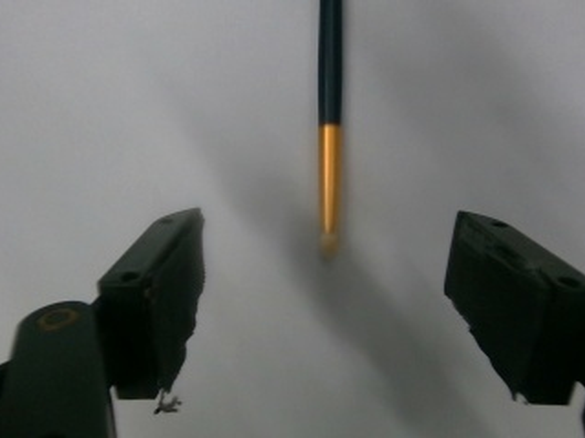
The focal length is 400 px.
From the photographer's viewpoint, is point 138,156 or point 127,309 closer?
point 127,309

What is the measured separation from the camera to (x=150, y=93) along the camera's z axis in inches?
5.56

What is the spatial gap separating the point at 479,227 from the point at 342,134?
6.1 centimetres

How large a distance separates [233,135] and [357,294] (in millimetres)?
71

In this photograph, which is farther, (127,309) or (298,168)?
(298,168)

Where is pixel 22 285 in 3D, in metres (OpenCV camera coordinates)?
(-0.106, 0.026, 0.153)

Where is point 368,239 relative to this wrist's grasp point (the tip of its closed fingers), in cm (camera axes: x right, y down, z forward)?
(1.9, 0.1, 2.6)

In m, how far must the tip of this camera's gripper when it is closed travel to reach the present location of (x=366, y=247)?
0.03

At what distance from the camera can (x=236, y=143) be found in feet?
0.46

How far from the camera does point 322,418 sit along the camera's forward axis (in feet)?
0.48

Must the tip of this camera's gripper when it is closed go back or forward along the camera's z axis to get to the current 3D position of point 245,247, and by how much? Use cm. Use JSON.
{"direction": "forward", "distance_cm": 3.1}

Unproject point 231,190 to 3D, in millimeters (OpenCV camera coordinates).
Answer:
(-22, -10, 142)

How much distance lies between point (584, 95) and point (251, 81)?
10.9 cm

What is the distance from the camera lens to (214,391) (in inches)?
5.89

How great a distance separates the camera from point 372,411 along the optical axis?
0.14 m

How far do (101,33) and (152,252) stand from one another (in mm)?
106

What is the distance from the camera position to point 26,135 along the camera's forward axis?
5.79 inches

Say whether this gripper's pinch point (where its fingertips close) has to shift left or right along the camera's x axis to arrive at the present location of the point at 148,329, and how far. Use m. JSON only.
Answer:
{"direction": "left", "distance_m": 0.032}

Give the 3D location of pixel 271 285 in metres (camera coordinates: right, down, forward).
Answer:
(-0.008, 0.024, 0.144)

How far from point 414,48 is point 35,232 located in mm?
153

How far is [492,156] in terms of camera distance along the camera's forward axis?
0.13 meters

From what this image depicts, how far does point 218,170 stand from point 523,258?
3.91 inches

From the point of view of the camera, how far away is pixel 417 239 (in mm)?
137

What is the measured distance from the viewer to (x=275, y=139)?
0.14 metres
